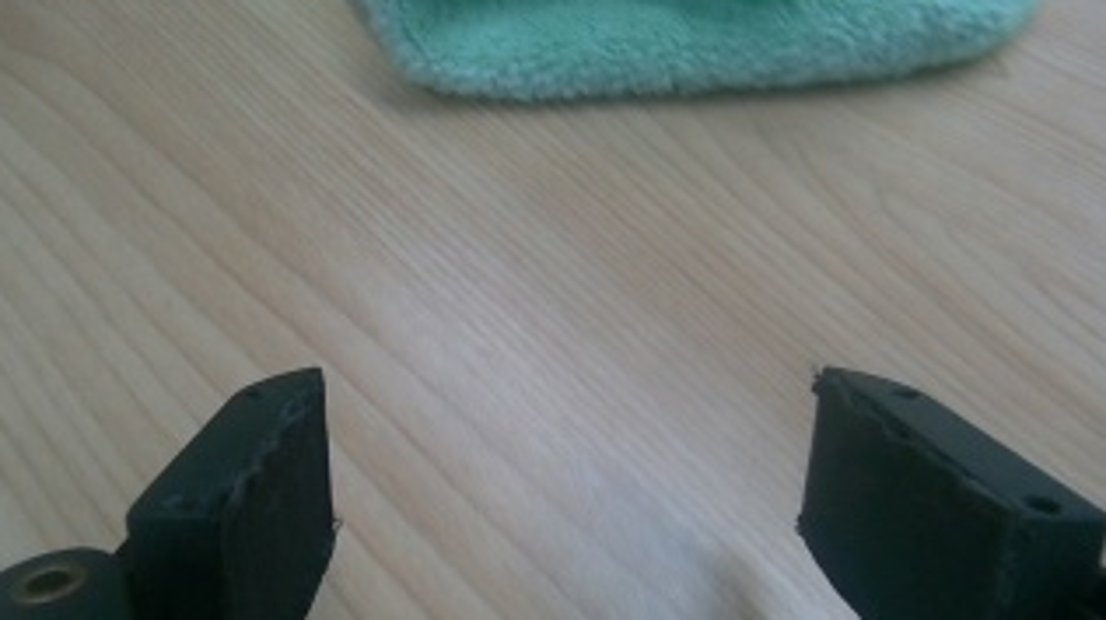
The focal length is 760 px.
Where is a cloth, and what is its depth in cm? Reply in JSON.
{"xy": [691, 19], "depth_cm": 18.0}
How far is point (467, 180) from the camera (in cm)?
18.2
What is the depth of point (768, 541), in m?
0.135
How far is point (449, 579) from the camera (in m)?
0.137
